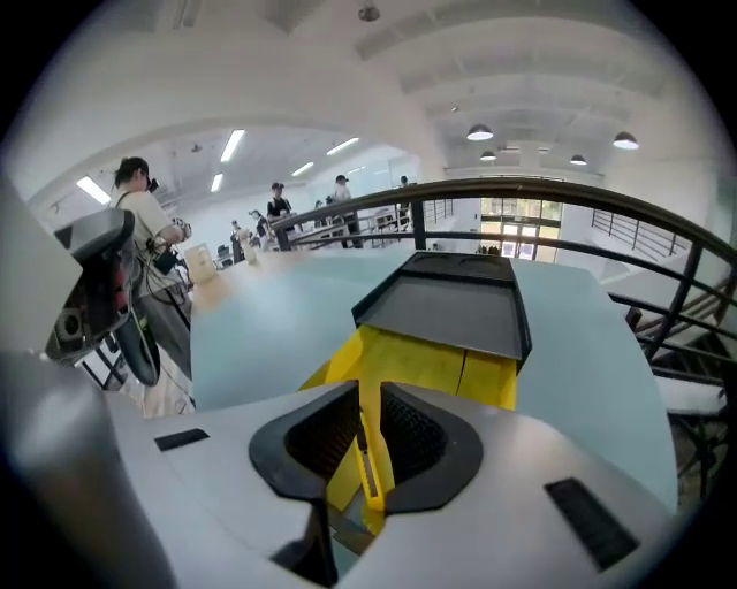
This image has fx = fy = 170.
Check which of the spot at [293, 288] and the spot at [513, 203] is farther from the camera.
the spot at [513, 203]

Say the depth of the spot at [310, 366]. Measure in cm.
around 24.5 cm

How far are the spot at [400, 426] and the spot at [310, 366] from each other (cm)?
around 19.9 cm

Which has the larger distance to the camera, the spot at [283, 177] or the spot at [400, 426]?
the spot at [283, 177]

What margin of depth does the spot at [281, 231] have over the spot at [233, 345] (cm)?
around 124.0 cm

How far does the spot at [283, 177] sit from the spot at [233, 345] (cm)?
around 578.0 cm

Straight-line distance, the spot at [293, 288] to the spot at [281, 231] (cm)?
around 133.2 cm

